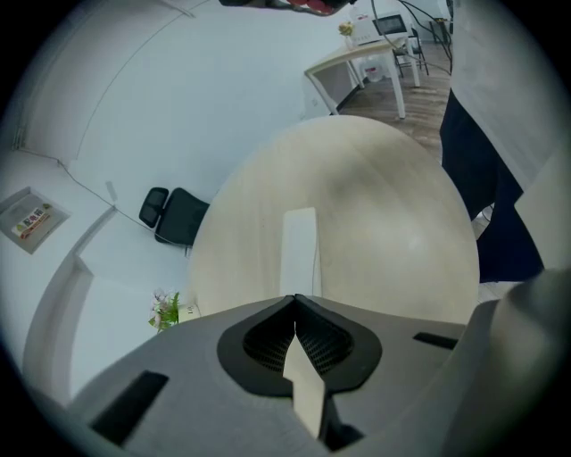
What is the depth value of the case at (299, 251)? It's 20.5cm away.
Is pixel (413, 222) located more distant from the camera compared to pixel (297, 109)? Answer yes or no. No.
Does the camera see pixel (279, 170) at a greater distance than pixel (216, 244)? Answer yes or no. No.
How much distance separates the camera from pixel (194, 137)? It's about 88.7cm away.
